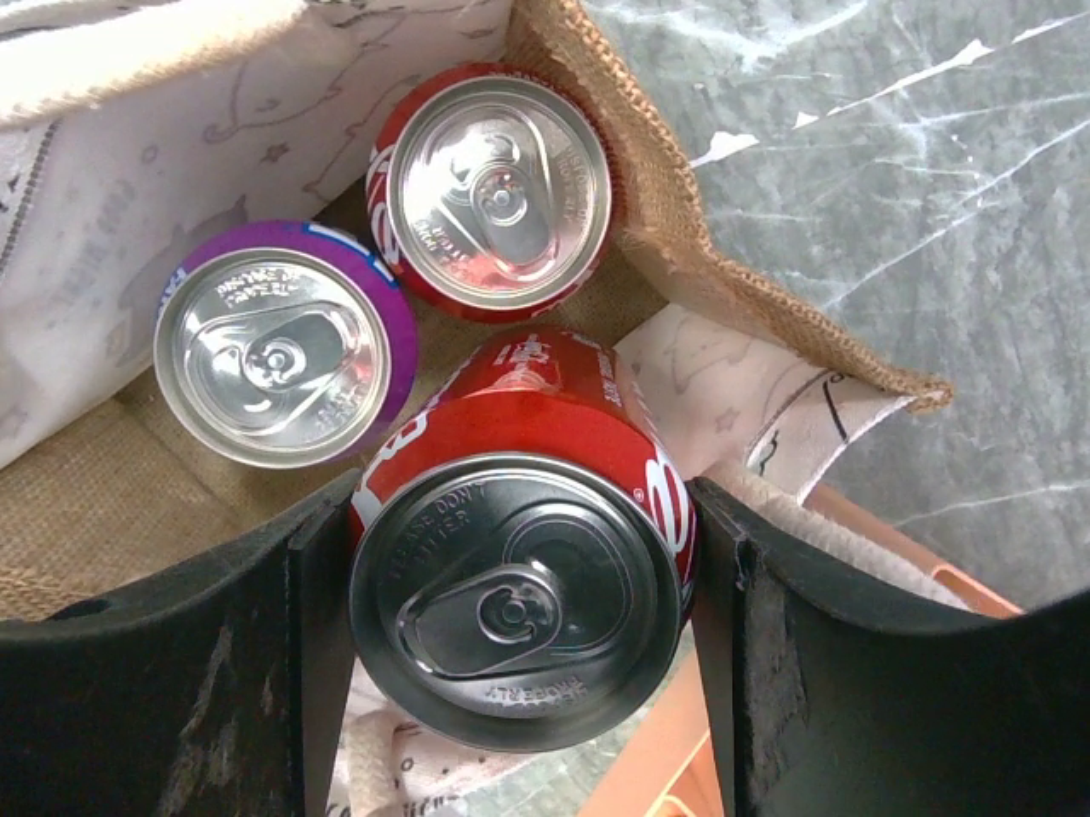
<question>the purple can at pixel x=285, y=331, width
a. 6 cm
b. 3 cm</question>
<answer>a. 6 cm</answer>
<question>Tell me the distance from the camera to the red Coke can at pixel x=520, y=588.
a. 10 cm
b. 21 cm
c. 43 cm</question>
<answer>a. 10 cm</answer>
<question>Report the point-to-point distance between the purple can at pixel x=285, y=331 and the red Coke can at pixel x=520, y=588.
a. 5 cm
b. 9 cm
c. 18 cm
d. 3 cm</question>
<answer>b. 9 cm</answer>
